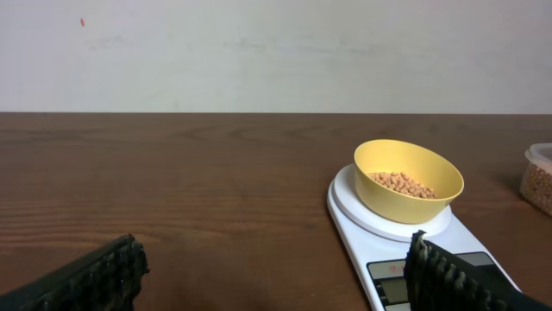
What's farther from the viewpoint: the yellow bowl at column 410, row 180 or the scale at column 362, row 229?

The yellow bowl.

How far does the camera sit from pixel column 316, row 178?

42.2 cm.

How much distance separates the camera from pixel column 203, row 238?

30.5 cm.

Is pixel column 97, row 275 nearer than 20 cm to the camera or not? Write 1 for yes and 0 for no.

1

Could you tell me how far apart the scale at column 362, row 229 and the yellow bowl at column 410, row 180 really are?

10.2 cm.

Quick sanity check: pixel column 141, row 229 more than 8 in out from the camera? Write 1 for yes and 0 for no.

1

